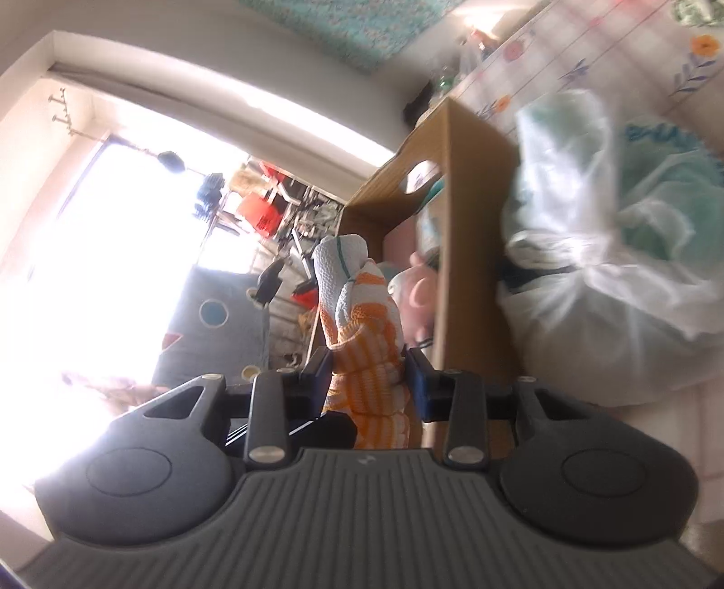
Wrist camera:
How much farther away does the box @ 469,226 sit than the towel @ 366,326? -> 16.4 centimeters
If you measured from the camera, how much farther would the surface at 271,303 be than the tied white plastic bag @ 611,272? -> 250.0 centimeters
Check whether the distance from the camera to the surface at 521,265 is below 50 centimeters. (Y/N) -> Y
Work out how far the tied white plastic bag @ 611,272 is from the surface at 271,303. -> 266.2 centimeters
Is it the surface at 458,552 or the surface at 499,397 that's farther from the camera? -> the surface at 499,397
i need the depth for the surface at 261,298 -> 217.4 centimeters
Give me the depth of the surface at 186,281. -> 233.6 centimeters
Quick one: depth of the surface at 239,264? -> 267.7 centimeters
